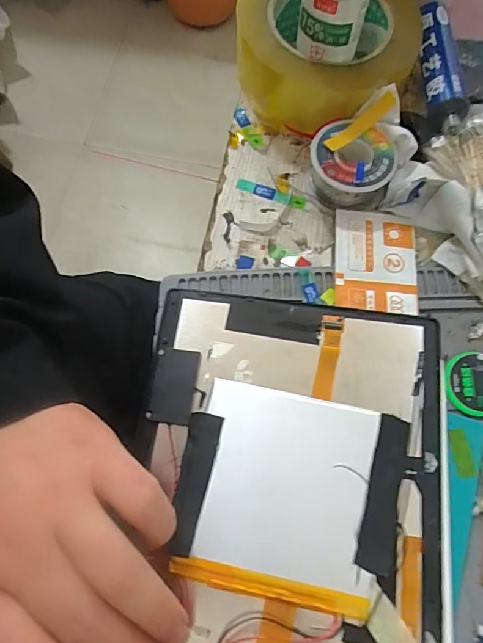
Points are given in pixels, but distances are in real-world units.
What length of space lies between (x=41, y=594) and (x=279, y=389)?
137 mm

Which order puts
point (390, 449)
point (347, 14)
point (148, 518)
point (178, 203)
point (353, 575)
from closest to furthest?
point (148, 518) → point (353, 575) → point (390, 449) → point (347, 14) → point (178, 203)

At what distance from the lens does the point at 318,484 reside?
22.5 centimetres

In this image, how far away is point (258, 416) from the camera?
23.7 cm

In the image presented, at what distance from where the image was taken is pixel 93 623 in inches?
6.64

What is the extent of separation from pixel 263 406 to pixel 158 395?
0.057m

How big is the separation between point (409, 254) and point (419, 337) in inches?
2.34

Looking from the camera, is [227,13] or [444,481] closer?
[444,481]

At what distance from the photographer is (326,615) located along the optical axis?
0.680 ft

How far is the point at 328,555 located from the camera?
21.2cm

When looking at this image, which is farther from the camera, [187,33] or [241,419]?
[187,33]

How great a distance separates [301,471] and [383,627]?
0.252ft

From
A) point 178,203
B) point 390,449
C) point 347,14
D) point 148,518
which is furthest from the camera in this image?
point 178,203

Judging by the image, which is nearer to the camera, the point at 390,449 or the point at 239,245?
the point at 390,449

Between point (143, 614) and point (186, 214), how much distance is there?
3.361 feet

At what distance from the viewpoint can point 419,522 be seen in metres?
0.218

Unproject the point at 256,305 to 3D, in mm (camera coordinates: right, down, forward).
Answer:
(9, -9, 262)

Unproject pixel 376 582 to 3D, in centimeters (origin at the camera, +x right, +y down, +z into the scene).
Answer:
(6.4, 12.3, 20.8)

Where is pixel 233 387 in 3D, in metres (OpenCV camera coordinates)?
(-0.004, 0.036, 0.243)

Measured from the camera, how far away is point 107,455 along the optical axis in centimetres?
18.8

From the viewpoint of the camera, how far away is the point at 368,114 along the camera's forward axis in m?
0.284

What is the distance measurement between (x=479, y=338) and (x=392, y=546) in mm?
132

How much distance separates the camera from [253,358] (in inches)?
9.85
